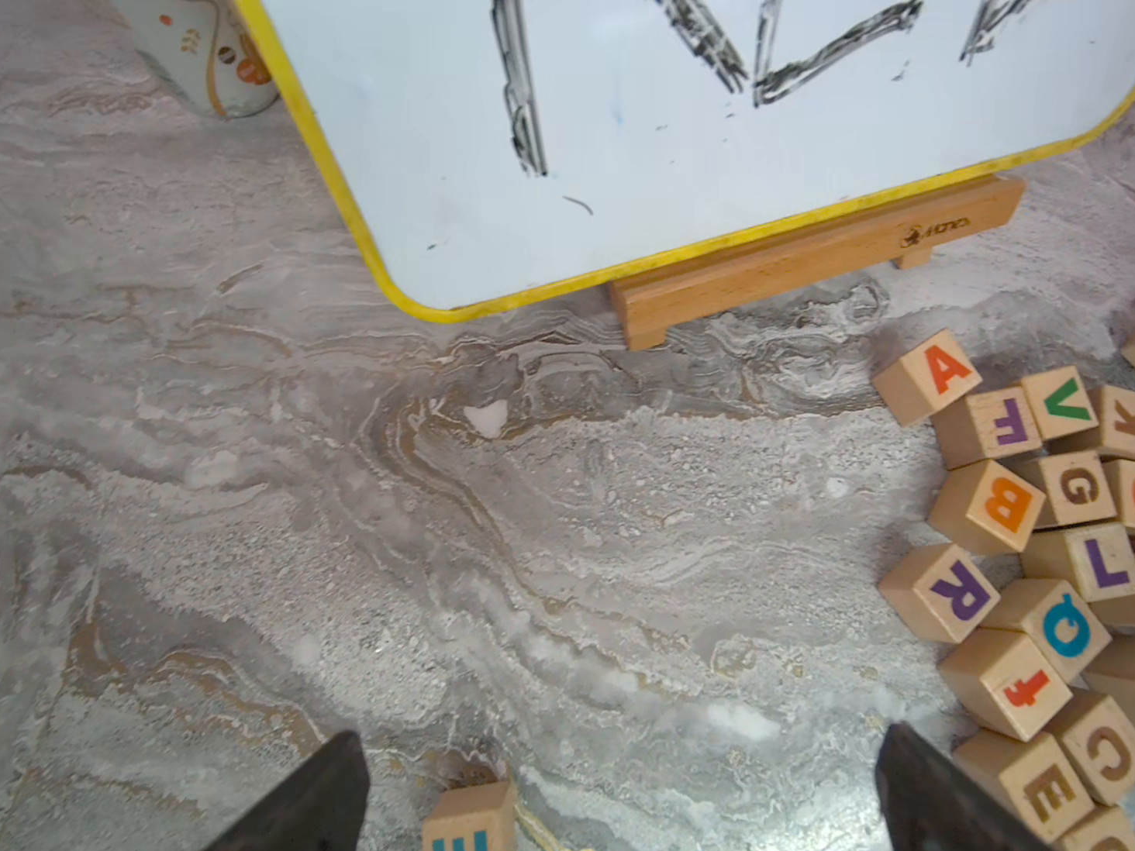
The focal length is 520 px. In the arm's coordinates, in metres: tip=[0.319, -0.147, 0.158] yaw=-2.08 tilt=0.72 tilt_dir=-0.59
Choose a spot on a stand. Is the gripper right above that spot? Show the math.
Stand: at (814, 257)
Going straight down, the gripper lands at: (601, 660)
Offset right in the picture ≈ 0.088 m
Offset up in the picture ≈ 0.158 m
Picture right, in the arm's axes = (cos(yaw), sin(yaw)) = (cos(-2.08), sin(-2.08)) = (-0.487, -0.873)
Picture up, in the arm's axes = (-sin(yaw), cos(yaw)) = (0.873, -0.487)
Move = offset right × picture right + offset up × picture up = 0.088 × (-0.487, -0.873) + 0.158 × (0.873, -0.487) = (0.095, -0.154) m
Target = tip + move = (0.319, -0.147) + (0.095, -0.154) = (0.414, -0.301) m
Length of the move = √(0.095² + (-0.154)²) = 0.181 m
Lined up (within 0.02 m)? 0.181 ≥ 0.02, so no
